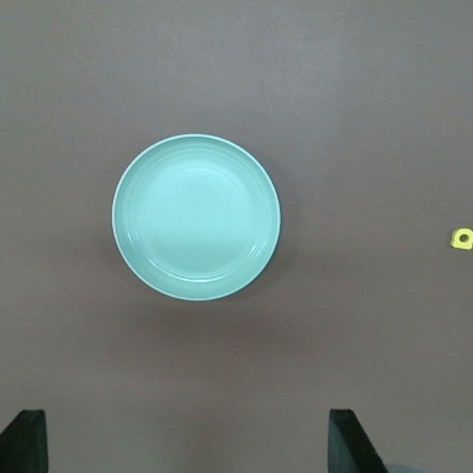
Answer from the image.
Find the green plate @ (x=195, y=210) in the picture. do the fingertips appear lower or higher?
lower
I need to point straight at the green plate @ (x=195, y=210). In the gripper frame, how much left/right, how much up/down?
left 0.020m, up 0.061m
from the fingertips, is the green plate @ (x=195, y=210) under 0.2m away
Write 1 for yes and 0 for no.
0
